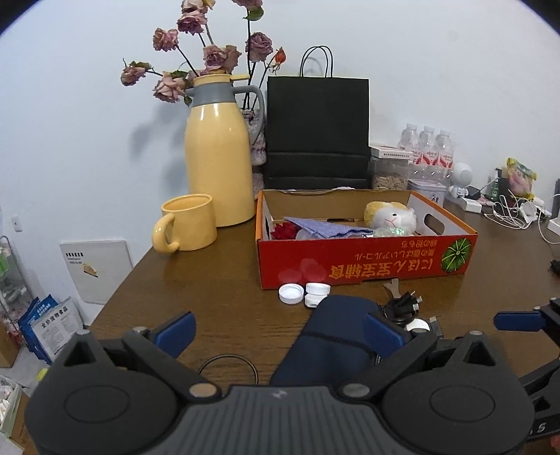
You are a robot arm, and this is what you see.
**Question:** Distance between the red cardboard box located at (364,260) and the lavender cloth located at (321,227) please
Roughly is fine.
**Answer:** Approximately 86 mm.

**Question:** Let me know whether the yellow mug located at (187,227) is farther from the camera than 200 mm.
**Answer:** Yes.

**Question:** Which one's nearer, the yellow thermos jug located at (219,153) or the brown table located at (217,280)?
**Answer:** The brown table.

